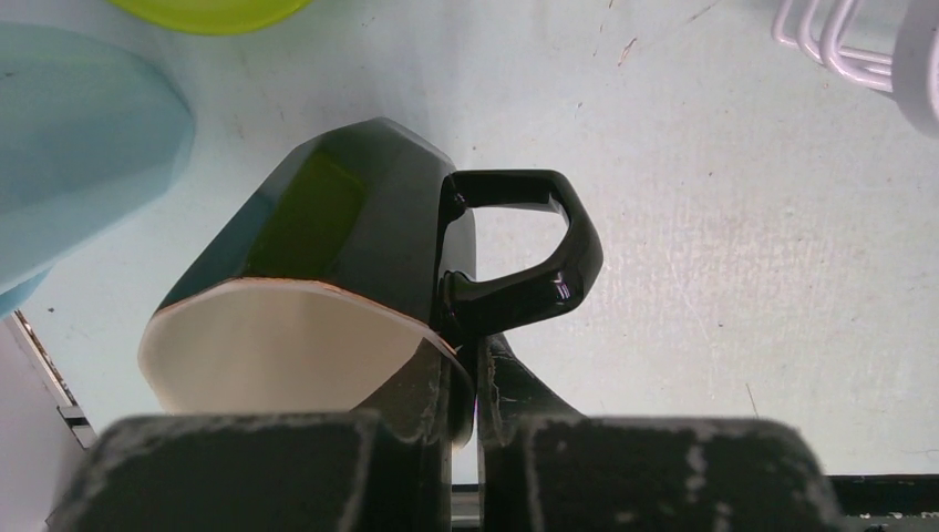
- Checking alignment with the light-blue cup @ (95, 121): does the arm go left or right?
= left
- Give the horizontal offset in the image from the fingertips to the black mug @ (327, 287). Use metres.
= 0.029 to the left
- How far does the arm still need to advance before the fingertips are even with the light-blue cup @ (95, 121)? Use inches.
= 2.4
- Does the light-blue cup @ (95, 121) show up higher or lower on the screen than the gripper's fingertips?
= higher
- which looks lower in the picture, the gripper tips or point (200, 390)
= point (200, 390)
